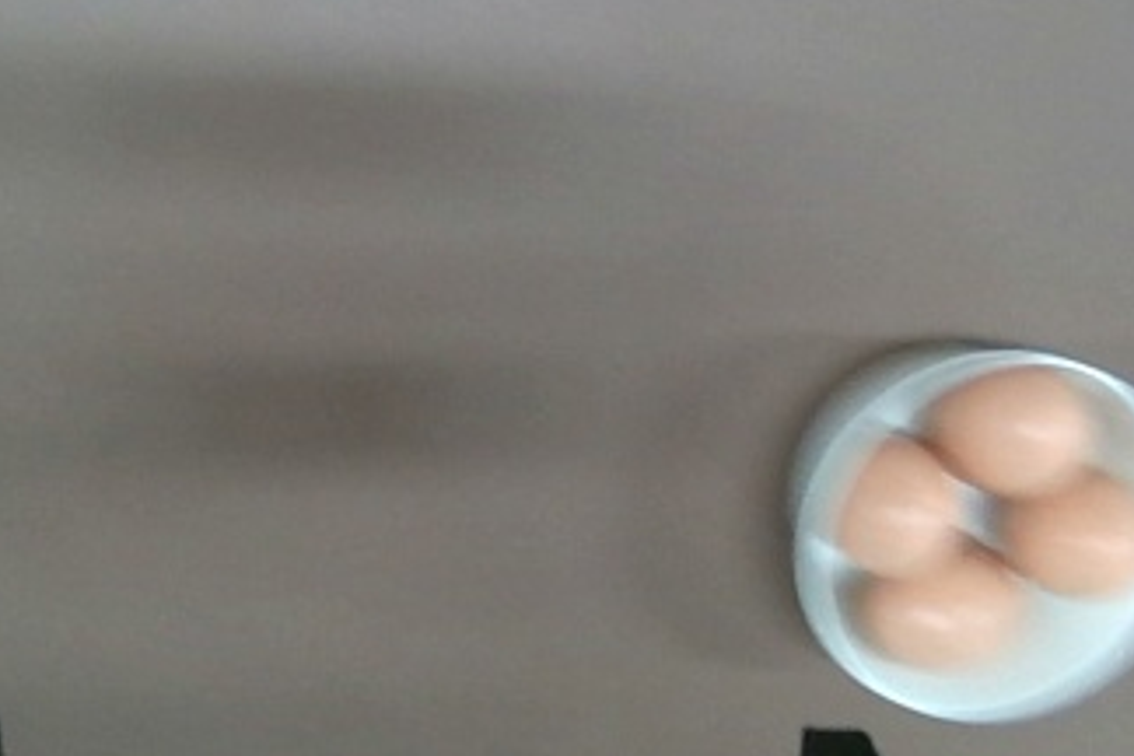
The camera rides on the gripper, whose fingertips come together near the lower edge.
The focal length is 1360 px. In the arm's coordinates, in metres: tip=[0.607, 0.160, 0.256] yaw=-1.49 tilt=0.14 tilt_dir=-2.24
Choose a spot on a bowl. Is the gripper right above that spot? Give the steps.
Bowl: at (995, 530)
Going straight down, the gripper lands at: (372, 280)
Error right in the image ~ 0.195 m
Error up in the image ~ -0.082 m
Image right, in the arm's axes = (cos(yaw), sin(yaw)) = (cos(-1.49), sin(-1.49)) = (0.081, -0.997)
Image up, in the arm's axes = (-sin(yaw), cos(yaw)) = (0.997, 0.081)
Move = error right * image right + error up * image up = 0.195 * (0.081, -0.997) + (-0.082) * (0.997, 0.081) = (-0.066, -0.201) m
New position = tip + move = (0.607, 0.160) + (-0.066, -0.201) = (0.541, -0.041) m
Distance to move = sqrt((-0.066)**2 + (-0.201)**2) = 0.212 m
Lined up (within 0.02 m)? 0.212 >= 0.02, so no
